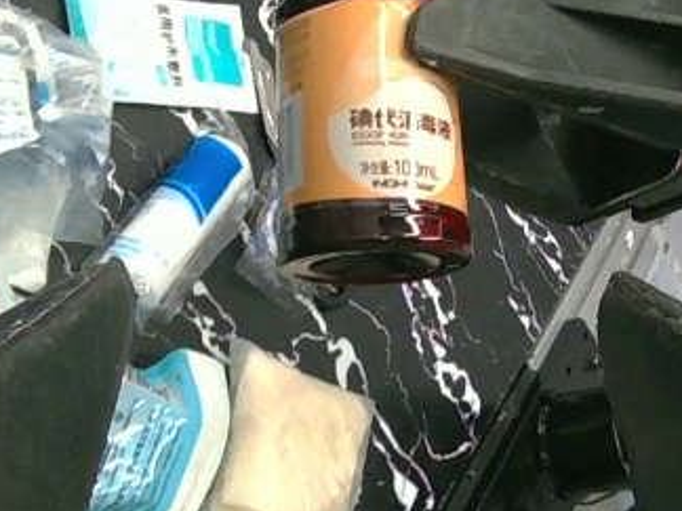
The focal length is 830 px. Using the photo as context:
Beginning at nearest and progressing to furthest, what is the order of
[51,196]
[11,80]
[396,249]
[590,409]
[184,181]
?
[396,249] → [11,80] → [51,196] → [184,181] → [590,409]

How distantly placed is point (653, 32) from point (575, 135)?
0.055 m

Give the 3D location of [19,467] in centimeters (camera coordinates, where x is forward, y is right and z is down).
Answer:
(10.8, -4.1, 2.7)

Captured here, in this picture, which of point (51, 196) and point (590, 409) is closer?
point (51, 196)

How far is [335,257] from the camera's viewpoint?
17.6 cm

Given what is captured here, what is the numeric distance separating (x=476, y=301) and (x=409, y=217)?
0.355m

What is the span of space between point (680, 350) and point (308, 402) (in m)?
0.275

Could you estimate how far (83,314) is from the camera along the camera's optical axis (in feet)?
0.422

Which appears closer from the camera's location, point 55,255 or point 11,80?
point 11,80

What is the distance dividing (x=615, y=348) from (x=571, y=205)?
112 mm

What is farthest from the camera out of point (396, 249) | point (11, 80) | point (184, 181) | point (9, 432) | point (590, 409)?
point (590, 409)

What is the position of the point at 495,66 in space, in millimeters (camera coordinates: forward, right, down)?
(179, 34, -42)

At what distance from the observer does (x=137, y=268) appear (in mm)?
320

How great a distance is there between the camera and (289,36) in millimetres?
188

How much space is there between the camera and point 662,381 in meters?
0.115

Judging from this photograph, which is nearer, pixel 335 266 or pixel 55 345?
pixel 55 345

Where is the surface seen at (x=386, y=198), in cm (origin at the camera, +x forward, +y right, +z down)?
(17.2, 0.9, -1.2)

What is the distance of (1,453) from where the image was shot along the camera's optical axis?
102mm

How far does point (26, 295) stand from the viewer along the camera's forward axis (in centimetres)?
31.5

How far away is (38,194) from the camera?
12.13 inches

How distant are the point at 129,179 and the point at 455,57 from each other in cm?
21.7

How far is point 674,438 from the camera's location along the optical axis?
0.363 feet

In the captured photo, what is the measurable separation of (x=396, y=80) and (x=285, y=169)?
0.103 feet
